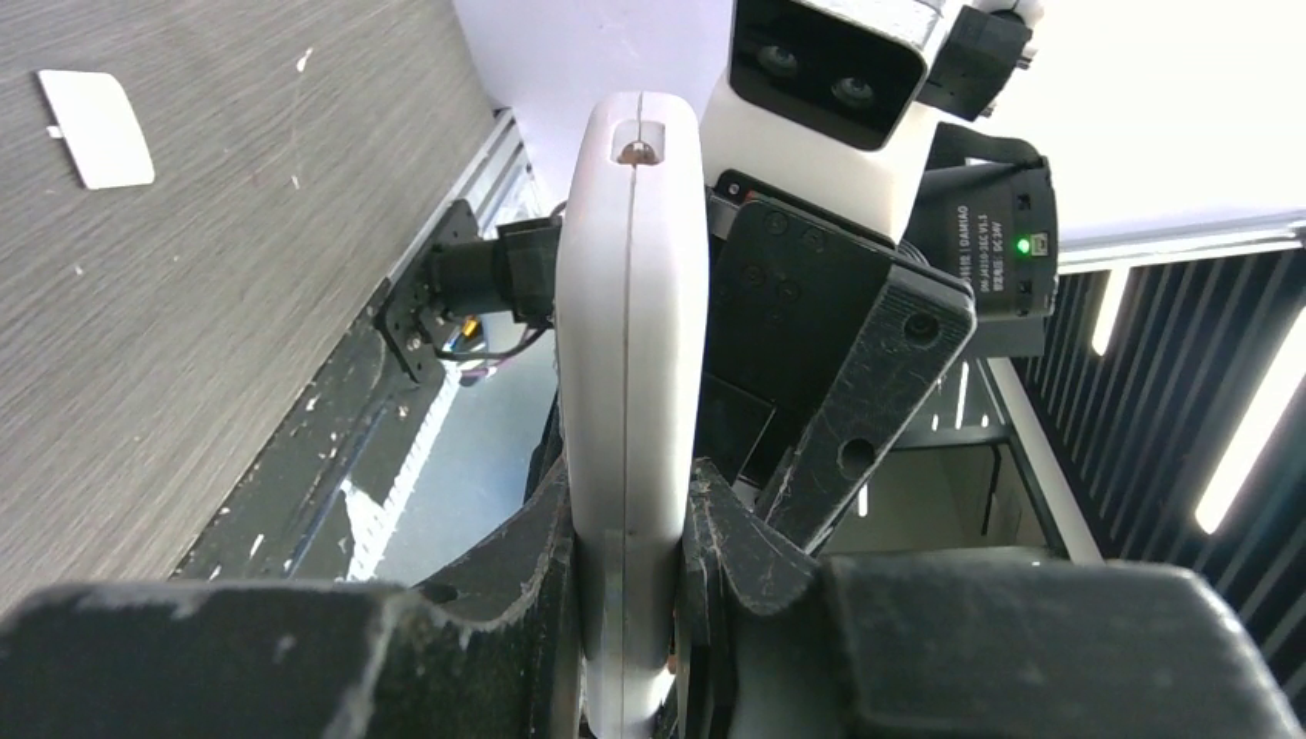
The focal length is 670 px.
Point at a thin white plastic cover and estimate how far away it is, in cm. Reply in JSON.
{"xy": [632, 250], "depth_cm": 6.8}
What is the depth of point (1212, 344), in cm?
287.3
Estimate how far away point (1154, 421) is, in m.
3.290
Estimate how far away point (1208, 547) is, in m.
2.987
